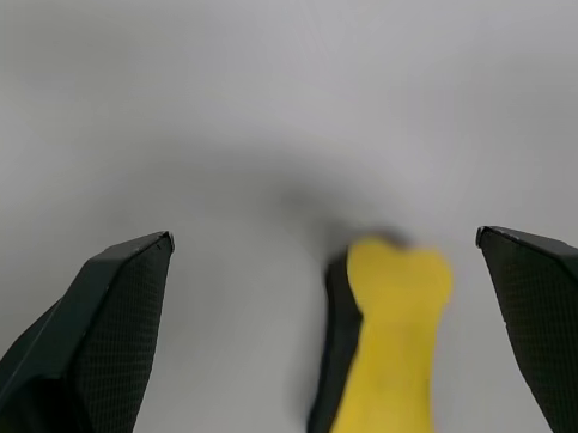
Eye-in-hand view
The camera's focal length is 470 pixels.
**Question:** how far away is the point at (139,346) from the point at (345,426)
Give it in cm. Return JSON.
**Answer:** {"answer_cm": 10.6}

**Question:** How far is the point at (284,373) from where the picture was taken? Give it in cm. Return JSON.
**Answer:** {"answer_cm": 16.6}

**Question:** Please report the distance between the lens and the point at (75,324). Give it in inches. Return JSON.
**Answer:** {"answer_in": 2.5}

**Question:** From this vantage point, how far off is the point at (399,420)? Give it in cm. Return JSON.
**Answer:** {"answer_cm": 16.7}

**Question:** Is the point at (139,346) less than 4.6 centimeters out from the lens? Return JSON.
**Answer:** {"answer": false}

